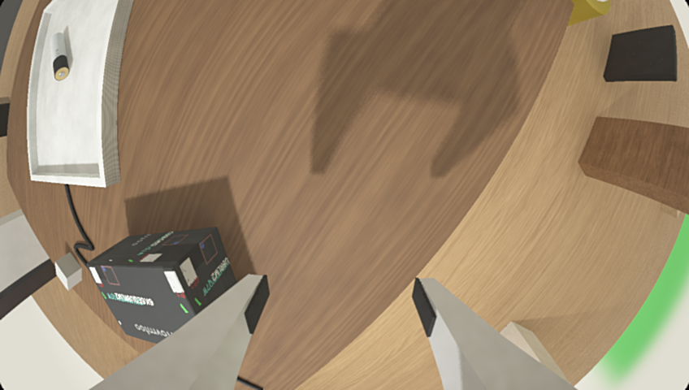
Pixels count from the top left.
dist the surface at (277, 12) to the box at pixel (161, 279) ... 18.3 centimeters
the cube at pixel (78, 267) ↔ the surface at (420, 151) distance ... 44.8 centimeters
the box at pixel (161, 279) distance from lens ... 11.0 centimeters
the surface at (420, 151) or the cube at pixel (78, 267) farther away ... The cube at pixel (78, 267)
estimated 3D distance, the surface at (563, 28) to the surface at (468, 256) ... 89.8 centimeters
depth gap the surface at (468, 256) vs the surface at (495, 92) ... 72.7 centimeters
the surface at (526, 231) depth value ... 84.1 centimeters
